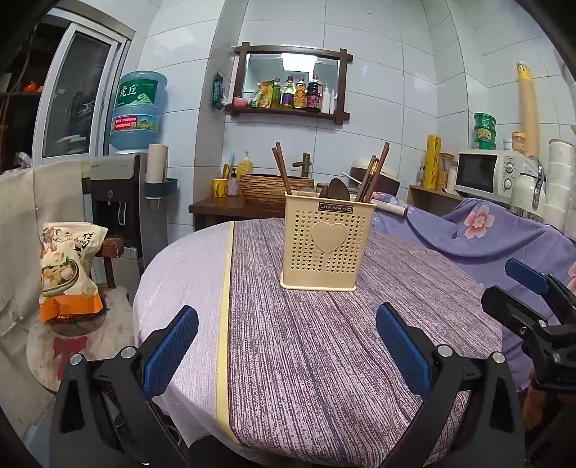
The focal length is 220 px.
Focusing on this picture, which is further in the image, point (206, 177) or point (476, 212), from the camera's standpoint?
point (206, 177)

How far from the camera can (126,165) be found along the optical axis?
68.7 centimetres

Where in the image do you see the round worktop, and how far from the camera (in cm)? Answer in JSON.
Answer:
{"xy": [323, 359], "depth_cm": 22.0}

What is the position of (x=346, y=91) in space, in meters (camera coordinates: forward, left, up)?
(1.167, -0.383, 0.982)

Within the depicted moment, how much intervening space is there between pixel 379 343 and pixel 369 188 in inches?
9.79

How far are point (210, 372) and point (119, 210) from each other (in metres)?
0.93

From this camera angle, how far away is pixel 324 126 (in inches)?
49.42

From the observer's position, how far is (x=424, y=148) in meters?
1.25

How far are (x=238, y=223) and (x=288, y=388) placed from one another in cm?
54.4

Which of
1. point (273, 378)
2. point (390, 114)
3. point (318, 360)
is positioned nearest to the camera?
point (273, 378)

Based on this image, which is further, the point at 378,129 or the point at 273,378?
the point at 378,129

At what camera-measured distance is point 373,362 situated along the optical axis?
0.699 ft

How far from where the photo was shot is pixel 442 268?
1.610ft

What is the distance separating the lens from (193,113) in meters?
0.88

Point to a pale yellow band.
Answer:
(223, 323)

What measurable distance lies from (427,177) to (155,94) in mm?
1593

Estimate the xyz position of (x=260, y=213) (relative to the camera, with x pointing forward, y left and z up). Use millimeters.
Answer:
(969, 123, 126)

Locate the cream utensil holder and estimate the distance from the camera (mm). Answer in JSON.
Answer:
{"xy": [326, 248], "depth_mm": 341}

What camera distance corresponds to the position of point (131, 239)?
0.81 m

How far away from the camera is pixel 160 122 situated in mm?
885
